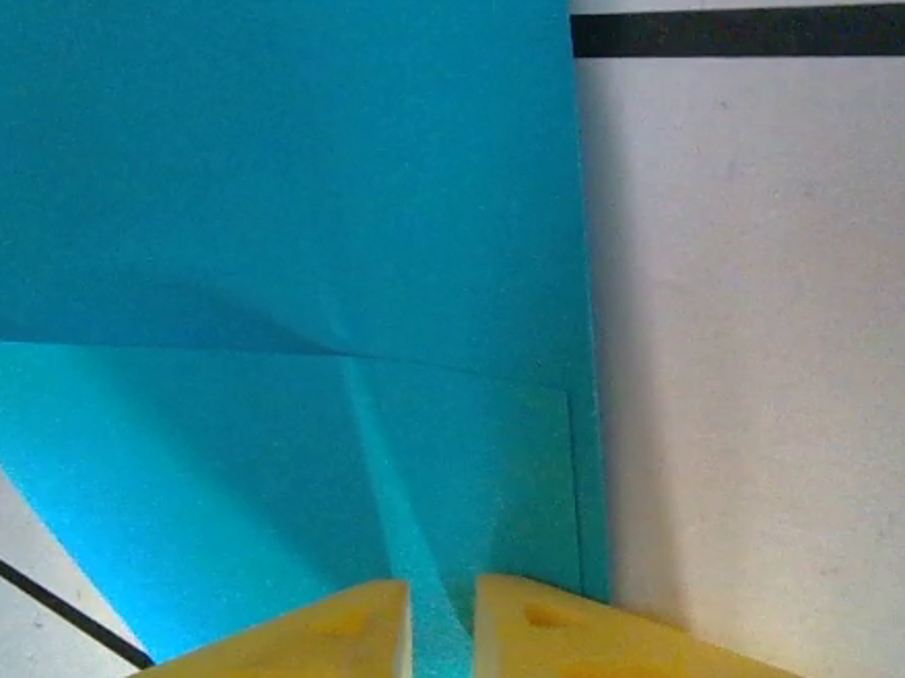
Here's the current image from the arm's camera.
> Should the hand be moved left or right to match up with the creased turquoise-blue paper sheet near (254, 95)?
Left
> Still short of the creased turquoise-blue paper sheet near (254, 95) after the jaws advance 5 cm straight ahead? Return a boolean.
False
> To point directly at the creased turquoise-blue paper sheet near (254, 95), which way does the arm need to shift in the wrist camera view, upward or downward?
Up
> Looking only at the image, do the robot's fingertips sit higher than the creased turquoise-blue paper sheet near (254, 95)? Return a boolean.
False
